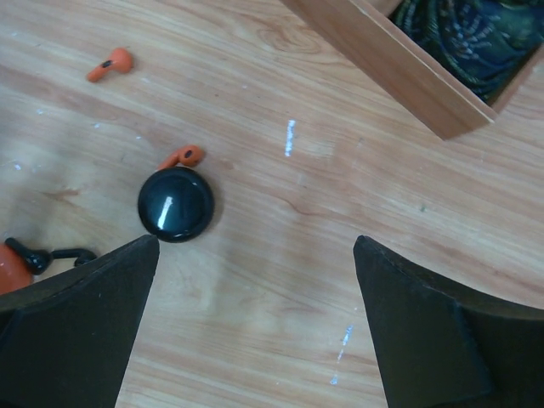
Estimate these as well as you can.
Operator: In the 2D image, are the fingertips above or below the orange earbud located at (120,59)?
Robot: Below.
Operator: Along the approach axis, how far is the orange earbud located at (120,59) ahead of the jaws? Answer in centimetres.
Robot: 13.1 centimeters.
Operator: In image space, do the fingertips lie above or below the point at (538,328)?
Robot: Above.
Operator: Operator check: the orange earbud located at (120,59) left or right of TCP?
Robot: Left.
